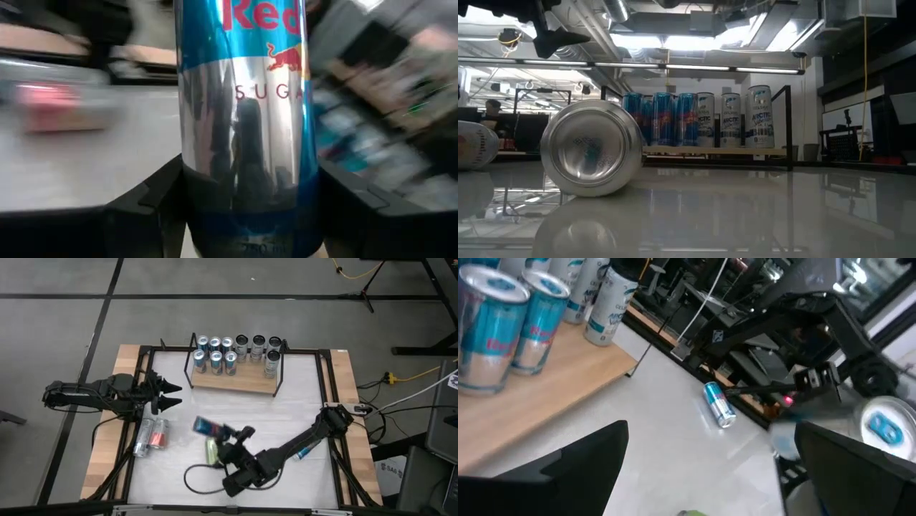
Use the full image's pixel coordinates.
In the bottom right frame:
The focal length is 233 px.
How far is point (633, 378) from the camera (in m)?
0.558
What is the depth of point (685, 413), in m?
0.581
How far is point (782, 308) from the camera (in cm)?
52.1
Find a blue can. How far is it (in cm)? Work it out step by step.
Pixel: (720, 403)
Endpoints: (708, 382), (730, 426)
Span in pixels = sqrt((730 - 708)**2 + (426 - 382)**2) = 49 px
Real span ~ 14.3 cm
Distance = focal length * real span / span in pixels = 233 * 14.3 / 49 = 68.0 cm
